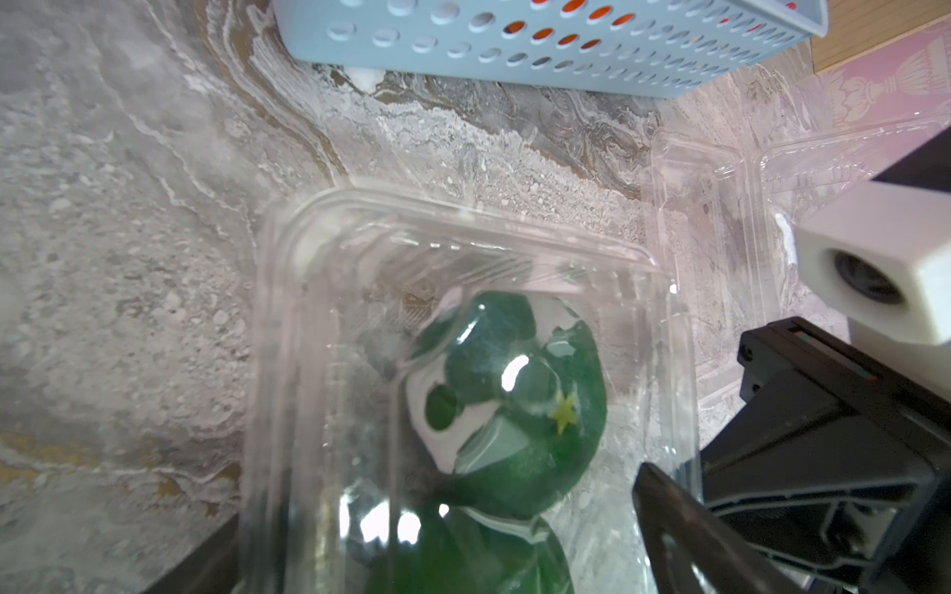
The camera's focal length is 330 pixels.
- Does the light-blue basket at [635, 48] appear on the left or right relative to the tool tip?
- Looks like right.
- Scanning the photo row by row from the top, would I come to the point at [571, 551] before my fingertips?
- No.
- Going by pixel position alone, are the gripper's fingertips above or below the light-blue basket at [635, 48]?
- The gripper's fingertips appear below the light-blue basket at [635, 48] in the picture.
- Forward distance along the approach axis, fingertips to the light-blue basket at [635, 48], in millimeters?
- Roughly 130 mm ahead of the tips.
